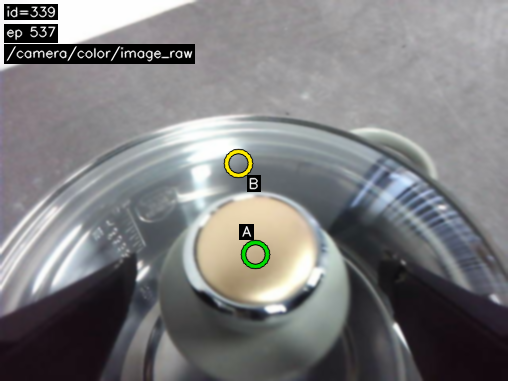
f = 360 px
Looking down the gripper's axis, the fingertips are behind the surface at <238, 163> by 11.0 cm.
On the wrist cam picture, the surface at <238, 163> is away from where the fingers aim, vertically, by 0.7 cm up.
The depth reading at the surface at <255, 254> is 11.7 cm.
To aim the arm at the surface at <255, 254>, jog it 0.1 cm to the left and 1.1 cm up.
